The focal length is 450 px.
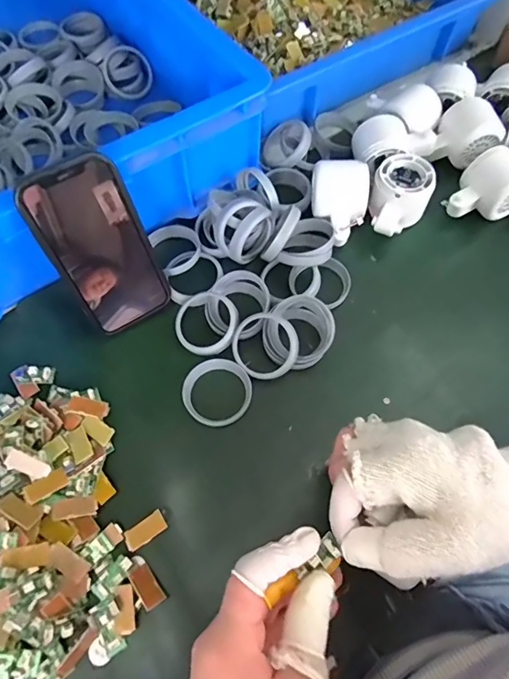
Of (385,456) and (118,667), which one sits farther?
(118,667)

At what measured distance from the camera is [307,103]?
517 millimetres

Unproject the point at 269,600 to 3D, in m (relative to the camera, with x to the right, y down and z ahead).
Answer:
(0.009, 0.146, 0.252)

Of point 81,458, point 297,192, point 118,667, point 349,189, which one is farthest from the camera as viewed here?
point 297,192

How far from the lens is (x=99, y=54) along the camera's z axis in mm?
577

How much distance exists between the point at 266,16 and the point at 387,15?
0.18 meters

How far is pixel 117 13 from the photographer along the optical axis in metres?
0.58

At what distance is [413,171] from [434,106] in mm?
108

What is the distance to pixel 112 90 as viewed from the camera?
56.9cm

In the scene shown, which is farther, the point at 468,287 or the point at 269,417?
the point at 468,287

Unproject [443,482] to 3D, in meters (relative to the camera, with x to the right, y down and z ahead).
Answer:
(0.103, 0.078, 0.245)

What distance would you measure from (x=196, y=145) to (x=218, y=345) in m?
0.18

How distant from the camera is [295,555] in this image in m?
0.25

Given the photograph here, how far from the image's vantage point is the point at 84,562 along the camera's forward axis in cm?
33.7

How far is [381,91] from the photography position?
0.55m

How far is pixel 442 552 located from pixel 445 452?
52mm

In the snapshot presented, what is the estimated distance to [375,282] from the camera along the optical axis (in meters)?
0.45

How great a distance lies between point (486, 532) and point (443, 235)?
33.0cm

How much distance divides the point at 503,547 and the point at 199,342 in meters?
0.29

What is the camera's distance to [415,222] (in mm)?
467

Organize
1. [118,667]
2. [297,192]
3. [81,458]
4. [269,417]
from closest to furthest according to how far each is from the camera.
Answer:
[118,667] < [81,458] < [269,417] < [297,192]

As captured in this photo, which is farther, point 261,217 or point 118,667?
point 261,217

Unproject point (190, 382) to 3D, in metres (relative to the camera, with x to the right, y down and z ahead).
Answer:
(-0.056, 0.038, 0.399)
